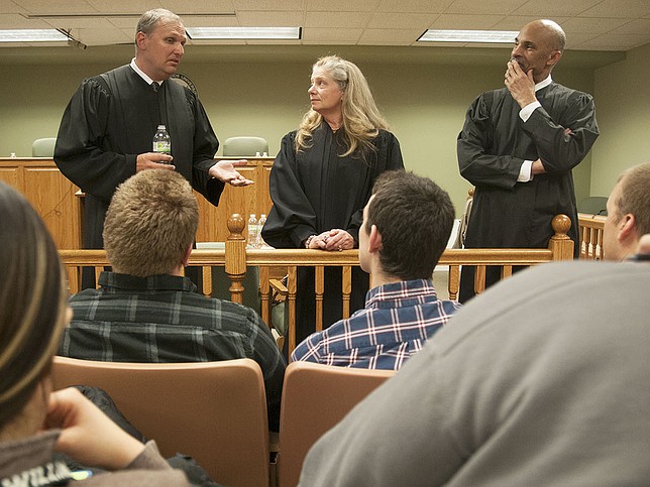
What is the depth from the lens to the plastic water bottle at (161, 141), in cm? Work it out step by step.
Opposite edges: (161, 124), (161, 153)
Physical size parallel to the image plane ≈ 13.7 cm
Apparent size = 153 - 124 = 29 px
Focal length ≈ 620 px
Depth = focal length · physical size / apparent size = 620 · 13.7 / 29 = 292.9 cm
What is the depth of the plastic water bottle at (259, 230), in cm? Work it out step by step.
Opposite edges: (262, 213), (260, 248)
Physical size parallel to the image plane ≈ 27.1 cm
Apparent size = √((262 - 260)² + (248 - 213)²) = 35 px
Depth = focal length · physical size / apparent size = 620 · 27.1 / 35 = 480.1 cm
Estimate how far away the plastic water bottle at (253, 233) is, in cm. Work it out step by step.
Opposite edges: (252, 213), (252, 248)
Physical size parallel to the image plane ≈ 30.2 cm
Apparent size = 248 - 213 = 35 px
Depth = focal length · physical size / apparent size = 620 · 30.2 / 35 = 535.0 cm
